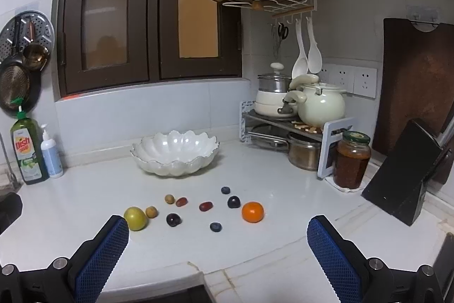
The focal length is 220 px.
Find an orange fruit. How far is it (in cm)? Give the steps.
Pixel: (253, 210)
Endpoints: (241, 212), (263, 212)
Size in pixels = 263 - 241 = 22 px
True size ≈ 4.5 cm
Depth = focal length · true size / size in pixels = 220 · 4.5 / 22 = 45.0 cm
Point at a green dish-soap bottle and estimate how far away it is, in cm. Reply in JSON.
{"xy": [30, 137], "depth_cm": 52.2}
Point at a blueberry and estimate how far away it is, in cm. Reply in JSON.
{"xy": [233, 202], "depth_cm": 48.0}
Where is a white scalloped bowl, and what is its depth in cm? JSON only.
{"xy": [172, 154], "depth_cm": 77.0}
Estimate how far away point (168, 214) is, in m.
0.467
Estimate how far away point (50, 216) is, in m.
0.420
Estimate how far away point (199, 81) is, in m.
0.826
